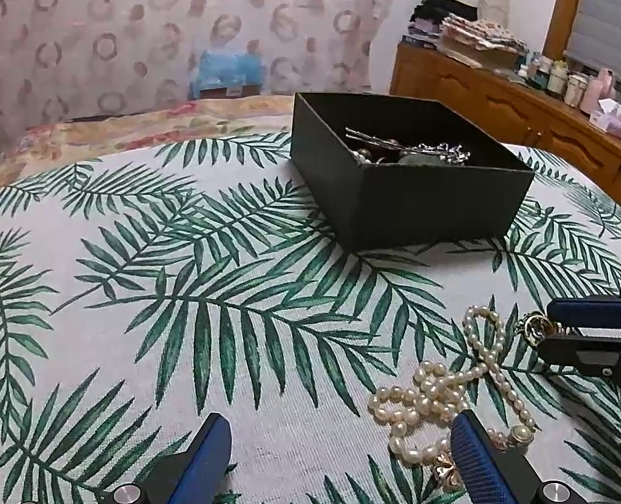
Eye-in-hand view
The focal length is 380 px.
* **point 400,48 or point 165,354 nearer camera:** point 165,354
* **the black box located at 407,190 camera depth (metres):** 0.19
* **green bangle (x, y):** No green bangle visible
